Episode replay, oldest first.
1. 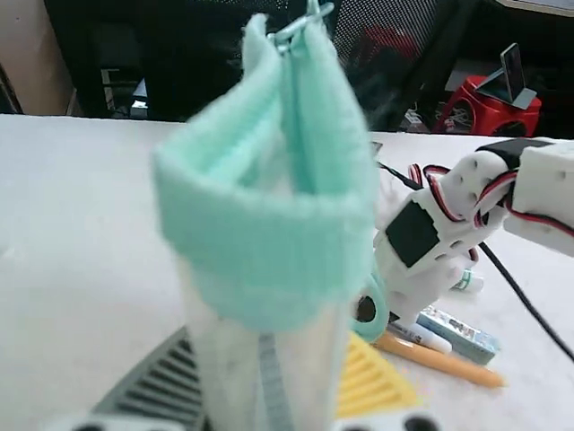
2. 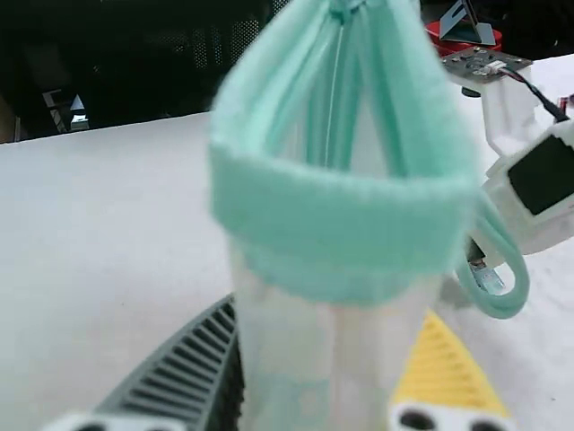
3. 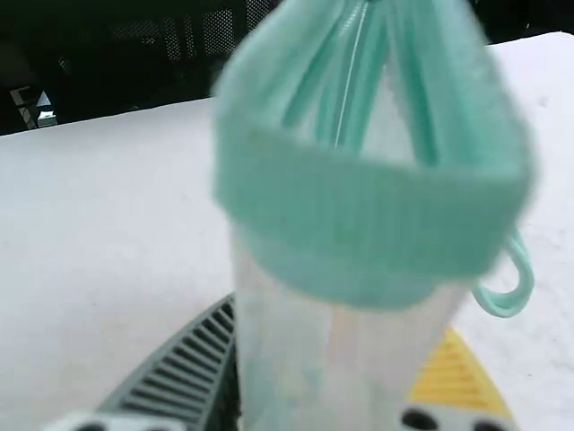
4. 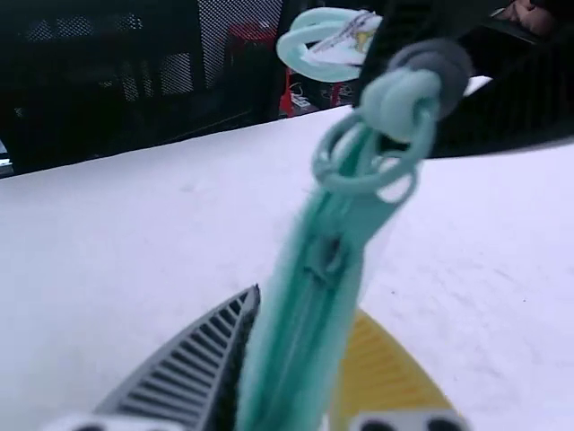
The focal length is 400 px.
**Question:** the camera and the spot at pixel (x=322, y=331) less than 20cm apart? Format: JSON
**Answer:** {"result": true}

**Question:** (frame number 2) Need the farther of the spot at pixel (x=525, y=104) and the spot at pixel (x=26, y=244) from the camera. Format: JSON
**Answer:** {"result": "spot at pixel (x=26, y=244)"}

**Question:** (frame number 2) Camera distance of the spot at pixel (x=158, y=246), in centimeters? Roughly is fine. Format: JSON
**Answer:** {"result_cm": 33}

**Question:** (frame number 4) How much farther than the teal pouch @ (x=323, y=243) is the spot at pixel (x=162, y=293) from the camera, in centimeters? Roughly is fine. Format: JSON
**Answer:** {"result_cm": 23}

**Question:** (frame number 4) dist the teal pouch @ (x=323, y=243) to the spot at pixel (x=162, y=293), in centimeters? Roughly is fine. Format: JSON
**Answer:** {"result_cm": 27}

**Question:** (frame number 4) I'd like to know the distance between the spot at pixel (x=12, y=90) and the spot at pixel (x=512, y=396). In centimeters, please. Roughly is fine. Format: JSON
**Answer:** {"result_cm": 62}

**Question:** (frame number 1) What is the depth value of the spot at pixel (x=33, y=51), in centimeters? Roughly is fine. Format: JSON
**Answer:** {"result_cm": 100}

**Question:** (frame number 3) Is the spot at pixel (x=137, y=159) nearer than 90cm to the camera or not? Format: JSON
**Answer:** {"result": true}

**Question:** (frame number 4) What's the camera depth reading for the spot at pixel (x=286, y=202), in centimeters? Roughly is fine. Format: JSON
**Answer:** {"result_cm": 42}

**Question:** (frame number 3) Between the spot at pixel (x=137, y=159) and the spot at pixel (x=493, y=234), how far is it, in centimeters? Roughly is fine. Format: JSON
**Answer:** {"result_cm": 34}

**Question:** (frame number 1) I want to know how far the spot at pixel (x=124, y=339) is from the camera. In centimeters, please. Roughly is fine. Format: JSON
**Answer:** {"result_cm": 28}

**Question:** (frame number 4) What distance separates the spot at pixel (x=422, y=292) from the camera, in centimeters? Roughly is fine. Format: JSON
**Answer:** {"result_cm": 33}

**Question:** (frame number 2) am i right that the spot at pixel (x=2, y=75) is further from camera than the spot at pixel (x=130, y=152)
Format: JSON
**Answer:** {"result": true}

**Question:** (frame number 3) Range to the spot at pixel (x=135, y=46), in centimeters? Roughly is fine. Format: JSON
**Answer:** {"result_cm": 53}

